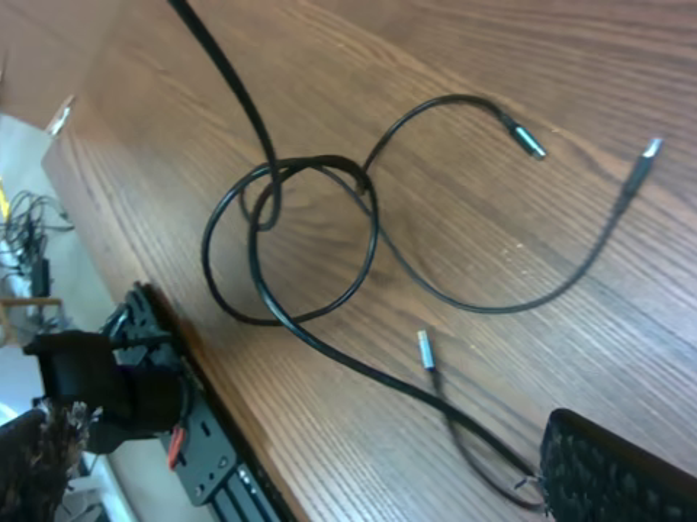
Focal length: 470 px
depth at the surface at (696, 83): 0.315 metres
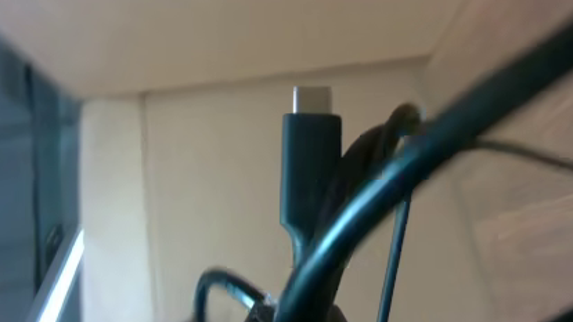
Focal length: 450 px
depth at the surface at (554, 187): 0.620 metres
